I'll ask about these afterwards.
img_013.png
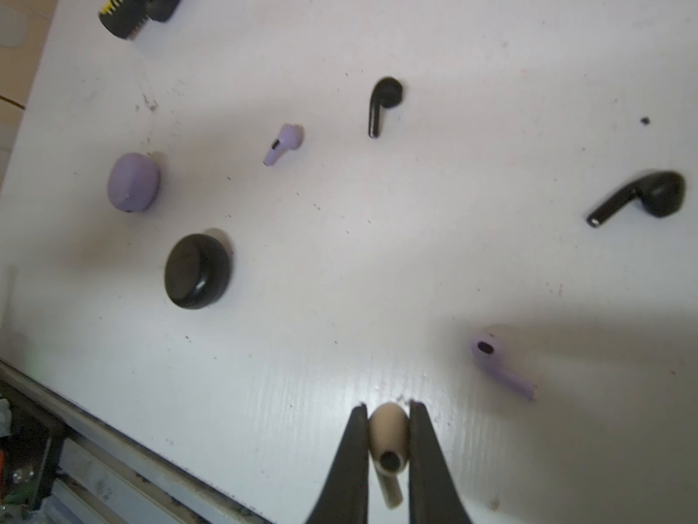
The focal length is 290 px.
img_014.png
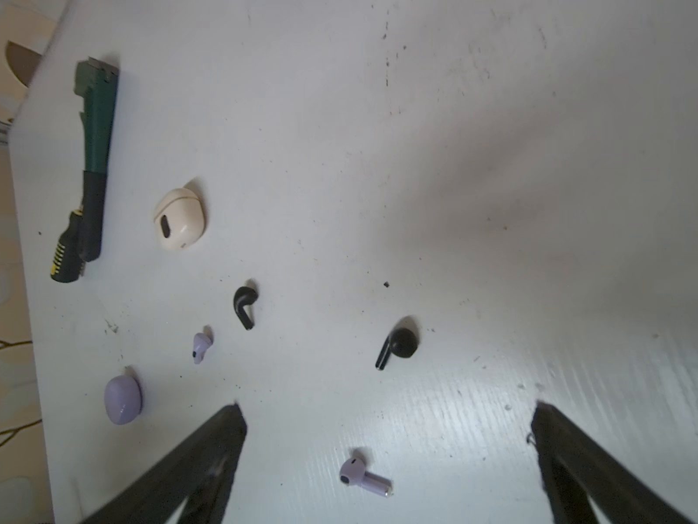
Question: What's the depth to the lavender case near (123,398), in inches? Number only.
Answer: 12.4

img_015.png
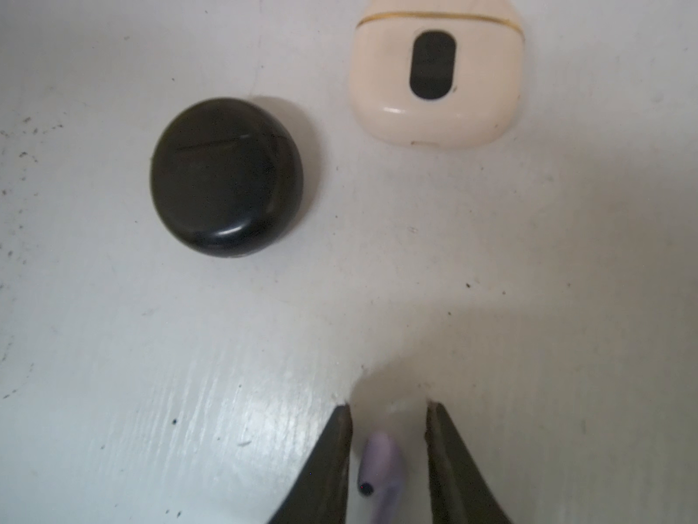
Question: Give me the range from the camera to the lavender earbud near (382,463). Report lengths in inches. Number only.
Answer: 3.7

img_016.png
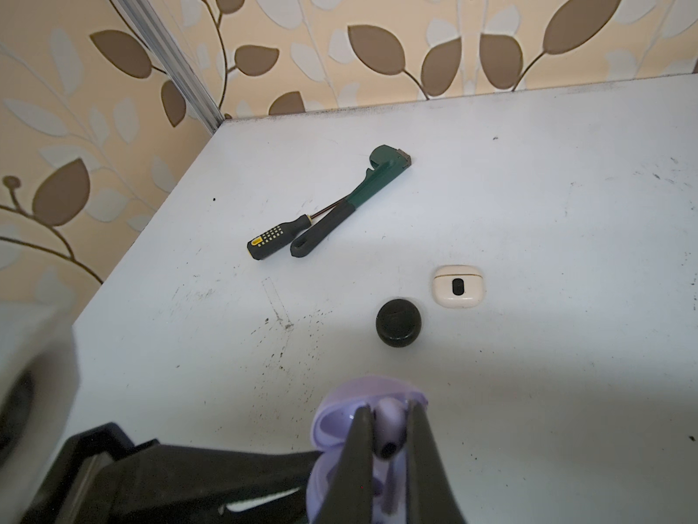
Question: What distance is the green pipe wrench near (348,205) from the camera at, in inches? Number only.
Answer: 16.7

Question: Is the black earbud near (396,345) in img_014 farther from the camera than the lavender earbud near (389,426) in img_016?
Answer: Yes.

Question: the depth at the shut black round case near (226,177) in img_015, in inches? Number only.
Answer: 3.6

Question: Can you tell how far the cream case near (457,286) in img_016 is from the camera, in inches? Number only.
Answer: 12.3

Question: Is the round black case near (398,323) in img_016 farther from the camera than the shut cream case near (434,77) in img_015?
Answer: Yes.

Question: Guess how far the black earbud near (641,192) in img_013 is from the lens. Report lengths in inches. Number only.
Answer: 4.6

